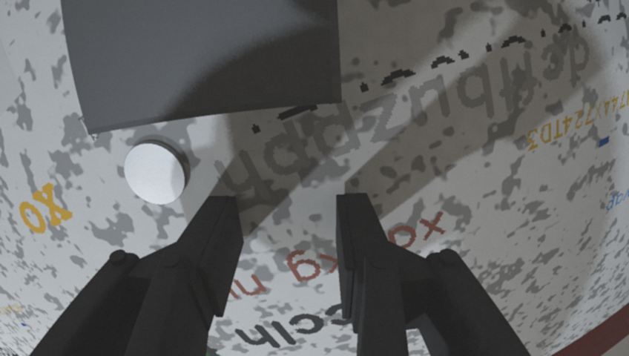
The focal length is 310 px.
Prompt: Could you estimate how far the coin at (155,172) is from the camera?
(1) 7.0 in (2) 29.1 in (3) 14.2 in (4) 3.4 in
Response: 4

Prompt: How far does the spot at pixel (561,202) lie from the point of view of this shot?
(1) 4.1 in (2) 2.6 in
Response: 1

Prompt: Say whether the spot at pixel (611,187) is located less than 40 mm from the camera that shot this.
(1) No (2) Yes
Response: 1

